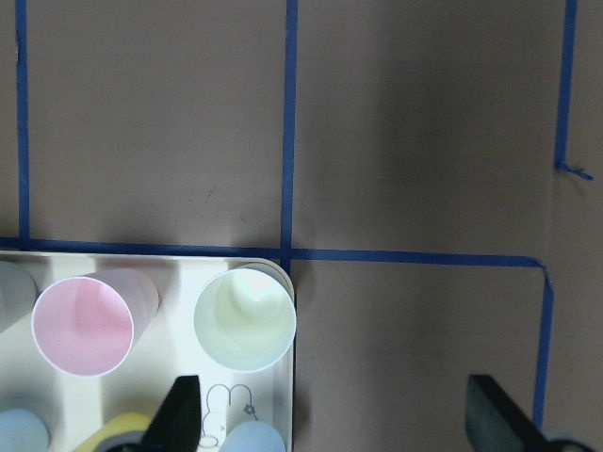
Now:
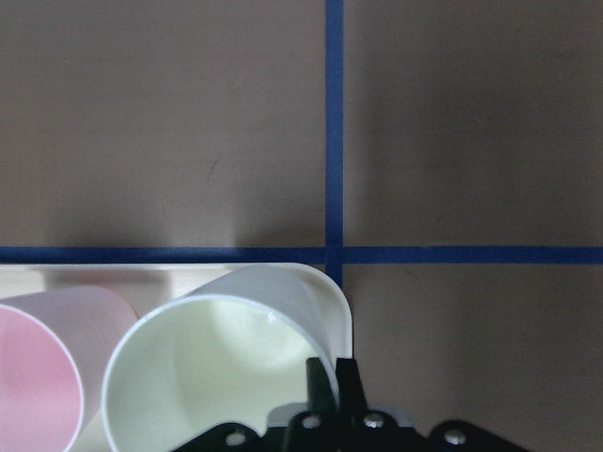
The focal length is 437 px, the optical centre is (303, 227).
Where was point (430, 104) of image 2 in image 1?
[347, 161]
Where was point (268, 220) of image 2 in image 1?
[243, 230]
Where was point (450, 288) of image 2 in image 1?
[358, 276]
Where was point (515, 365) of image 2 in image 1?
[397, 326]
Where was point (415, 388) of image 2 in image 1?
[334, 339]
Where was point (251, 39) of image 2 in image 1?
[236, 115]
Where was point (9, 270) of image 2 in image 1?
[73, 257]
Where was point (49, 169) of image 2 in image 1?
[102, 192]
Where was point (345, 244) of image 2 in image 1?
[292, 247]
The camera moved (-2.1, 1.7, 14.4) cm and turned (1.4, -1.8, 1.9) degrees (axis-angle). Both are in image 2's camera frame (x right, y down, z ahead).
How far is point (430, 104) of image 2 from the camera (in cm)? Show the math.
In image 1: (347, 161)
Lens distortion: small
Corrected for the turn = (347, 161) rotated by (-1.4, 1.8, -1.9) degrees = (359, 170)
Parallax in x = 359 - 430 = -71 px
Pixels from centre = 359 - 303 = 56 px
Depth = (focal length * move right - pixels from centre * move ahead) / parallax = (437 * (-2.1) - 56 * 14.4) / (-71) = (-917.7 - 806.4) / (-71) = -1724.1 / (-71) = 24.3 cm
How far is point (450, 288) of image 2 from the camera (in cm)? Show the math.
In image 1: (358, 276)
Lens distortion: small
Corrected for the turn = (358, 276) rotated by (-1.4, 1.8, -1.9) degrees = (374, 285)
Parallax in x = 374 - 450 = -76 px
Pixels from centre = 374 - 303 = 71 px
Depth = (focal length * move right - pixels from centre * move ahead) / parallax = (437 * (-2.1) - 71 * 14.4) / (-76) = (-917.7 - 1022.4) / (-76) = -1940.1 / (-76) = 25.5 cm
